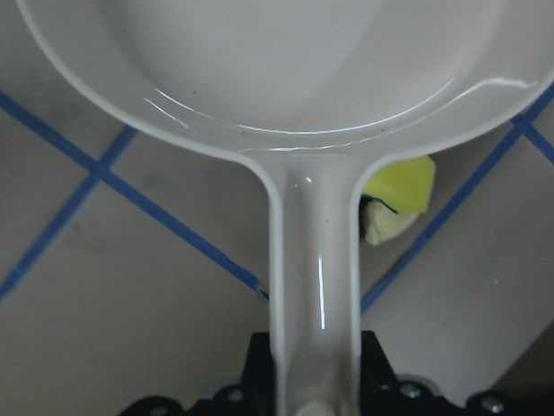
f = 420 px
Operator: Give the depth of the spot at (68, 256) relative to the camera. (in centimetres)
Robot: 32.9 cm
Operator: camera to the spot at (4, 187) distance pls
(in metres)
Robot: 0.313 m
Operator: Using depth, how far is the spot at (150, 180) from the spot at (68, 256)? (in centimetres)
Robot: 8.9 cm
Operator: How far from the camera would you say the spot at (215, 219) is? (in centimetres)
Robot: 33.4 cm
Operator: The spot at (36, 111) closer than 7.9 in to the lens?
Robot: no
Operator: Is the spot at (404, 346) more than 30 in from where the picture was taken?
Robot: no
